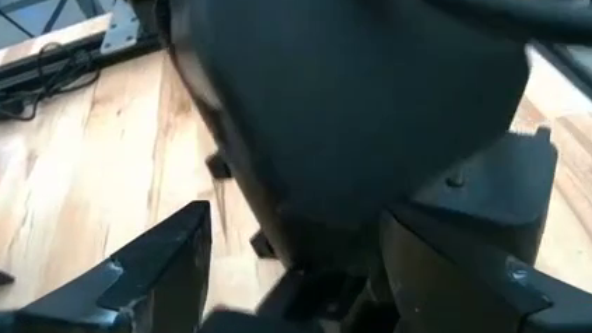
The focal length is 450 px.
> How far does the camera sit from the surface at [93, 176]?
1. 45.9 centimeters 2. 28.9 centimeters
1. 45.9 centimeters
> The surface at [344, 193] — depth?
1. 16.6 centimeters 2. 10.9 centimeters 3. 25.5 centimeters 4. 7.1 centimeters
2. 10.9 centimeters
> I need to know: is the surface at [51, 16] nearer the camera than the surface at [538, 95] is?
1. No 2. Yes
1. No
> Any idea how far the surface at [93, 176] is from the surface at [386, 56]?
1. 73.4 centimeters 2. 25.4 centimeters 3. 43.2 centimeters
3. 43.2 centimeters
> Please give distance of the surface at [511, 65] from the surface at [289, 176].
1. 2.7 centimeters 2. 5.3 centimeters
2. 5.3 centimeters
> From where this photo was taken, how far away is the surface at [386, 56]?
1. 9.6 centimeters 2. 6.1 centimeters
1. 9.6 centimeters
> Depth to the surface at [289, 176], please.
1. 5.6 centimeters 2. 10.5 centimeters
2. 10.5 centimeters
